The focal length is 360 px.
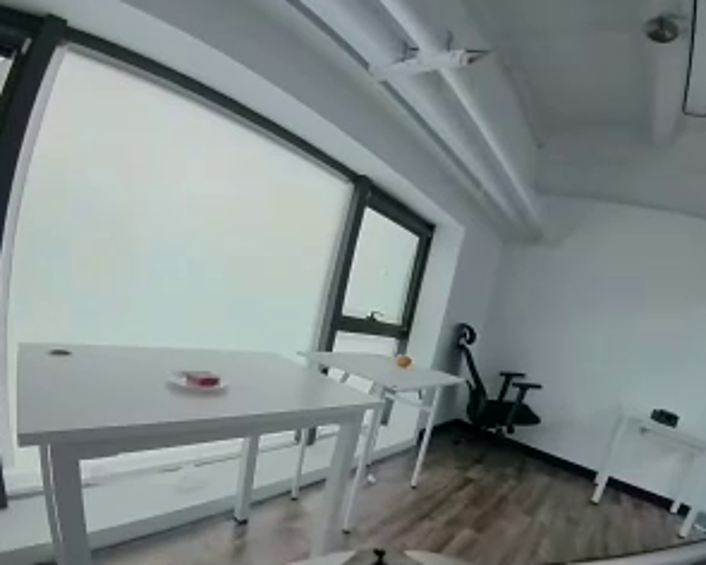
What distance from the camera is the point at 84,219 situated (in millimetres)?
860

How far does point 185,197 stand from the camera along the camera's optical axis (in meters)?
1.064

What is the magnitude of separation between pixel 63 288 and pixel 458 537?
6.509 feet

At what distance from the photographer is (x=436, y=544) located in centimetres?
143.9

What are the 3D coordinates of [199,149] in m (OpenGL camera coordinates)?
(-0.460, 0.415, -1.079)

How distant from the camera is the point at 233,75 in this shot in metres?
1.069

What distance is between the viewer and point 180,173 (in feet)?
3.421

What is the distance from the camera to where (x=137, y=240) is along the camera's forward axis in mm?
971

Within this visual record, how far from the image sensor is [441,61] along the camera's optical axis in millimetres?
1228

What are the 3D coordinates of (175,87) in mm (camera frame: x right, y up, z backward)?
(-515, 591, -1006)

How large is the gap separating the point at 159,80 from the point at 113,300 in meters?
0.635

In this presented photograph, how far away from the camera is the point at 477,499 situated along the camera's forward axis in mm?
1939

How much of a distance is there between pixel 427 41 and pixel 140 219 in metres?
1.049

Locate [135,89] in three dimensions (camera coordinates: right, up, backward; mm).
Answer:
(-587, 548, -907)

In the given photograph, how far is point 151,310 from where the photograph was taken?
1019 mm
